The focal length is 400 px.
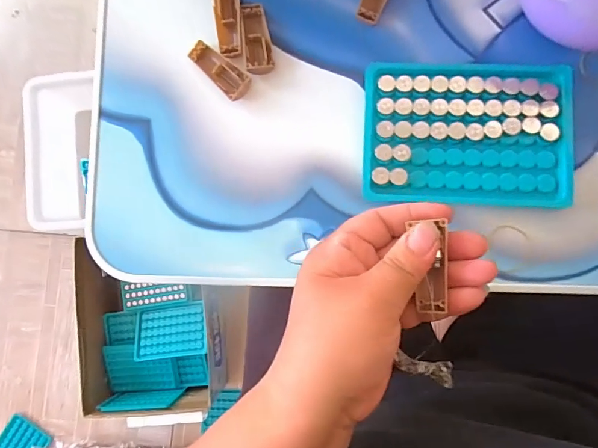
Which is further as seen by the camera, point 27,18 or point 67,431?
point 27,18

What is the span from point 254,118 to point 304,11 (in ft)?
0.284

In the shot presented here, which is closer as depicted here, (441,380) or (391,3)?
(441,380)

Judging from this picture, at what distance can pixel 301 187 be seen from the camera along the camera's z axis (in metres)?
0.280

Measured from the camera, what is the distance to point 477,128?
0.262 m

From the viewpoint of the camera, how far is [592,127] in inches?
10.68

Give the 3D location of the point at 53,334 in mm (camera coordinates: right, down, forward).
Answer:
(-500, 225, 811)

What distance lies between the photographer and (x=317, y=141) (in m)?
0.282

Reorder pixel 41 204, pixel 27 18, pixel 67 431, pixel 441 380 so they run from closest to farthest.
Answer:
pixel 441 380
pixel 41 204
pixel 67 431
pixel 27 18

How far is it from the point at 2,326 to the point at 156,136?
2.614ft

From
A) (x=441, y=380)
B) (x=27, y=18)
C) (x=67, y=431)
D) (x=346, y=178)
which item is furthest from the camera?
(x=27, y=18)

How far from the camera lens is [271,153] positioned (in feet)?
0.924

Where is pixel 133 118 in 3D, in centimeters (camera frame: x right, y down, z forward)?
(-12.1, -7.8, 29.1)

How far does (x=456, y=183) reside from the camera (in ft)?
0.872

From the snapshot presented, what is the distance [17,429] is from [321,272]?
3.003ft

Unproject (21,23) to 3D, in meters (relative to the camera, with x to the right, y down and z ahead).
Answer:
(-0.633, -0.457, 0.894)

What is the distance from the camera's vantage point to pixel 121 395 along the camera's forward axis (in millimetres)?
712

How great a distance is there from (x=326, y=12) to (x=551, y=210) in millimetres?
206

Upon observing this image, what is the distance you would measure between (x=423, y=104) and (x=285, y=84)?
9.7 centimetres

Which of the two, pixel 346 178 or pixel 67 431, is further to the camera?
pixel 67 431

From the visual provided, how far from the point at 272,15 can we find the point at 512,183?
8.04 inches

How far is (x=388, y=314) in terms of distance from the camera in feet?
0.619

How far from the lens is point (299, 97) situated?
0.286 metres
